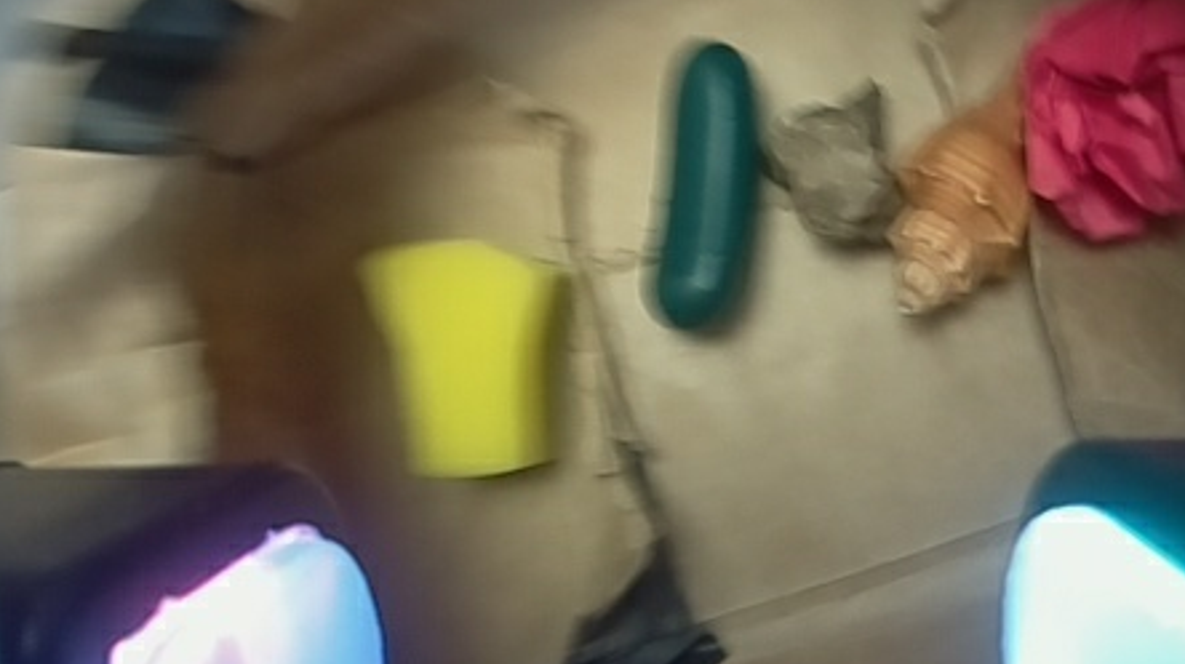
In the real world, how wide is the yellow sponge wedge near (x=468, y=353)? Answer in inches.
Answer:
About 1.5 inches
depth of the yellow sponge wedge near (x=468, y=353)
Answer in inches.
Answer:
About 7.9 inches
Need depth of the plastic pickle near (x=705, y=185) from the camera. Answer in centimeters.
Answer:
About 21.1 centimeters
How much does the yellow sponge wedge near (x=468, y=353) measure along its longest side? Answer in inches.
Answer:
About 2.1 inches
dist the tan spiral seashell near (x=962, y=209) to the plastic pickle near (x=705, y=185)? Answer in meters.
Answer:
About 0.059 meters
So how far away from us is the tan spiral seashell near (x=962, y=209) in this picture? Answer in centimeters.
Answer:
About 19.8 centimeters
